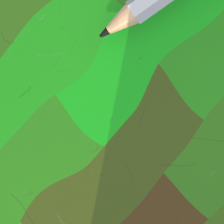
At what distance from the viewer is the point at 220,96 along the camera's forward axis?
27.4cm

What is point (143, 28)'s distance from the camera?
279mm

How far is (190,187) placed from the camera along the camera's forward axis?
276 millimetres

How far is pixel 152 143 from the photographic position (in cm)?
27.8

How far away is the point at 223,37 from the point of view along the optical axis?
27.4 cm

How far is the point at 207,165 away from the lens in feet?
0.901
